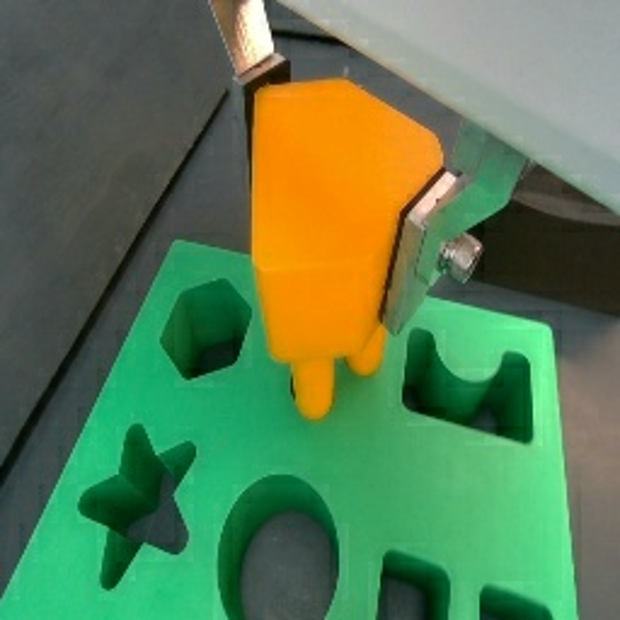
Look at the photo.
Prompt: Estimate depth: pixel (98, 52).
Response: 31.5cm

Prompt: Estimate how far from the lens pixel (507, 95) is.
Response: 6.5cm

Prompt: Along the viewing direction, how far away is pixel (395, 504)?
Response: 16.7cm

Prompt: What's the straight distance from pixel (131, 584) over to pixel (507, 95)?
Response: 18.4cm

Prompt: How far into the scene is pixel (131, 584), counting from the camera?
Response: 16.0cm

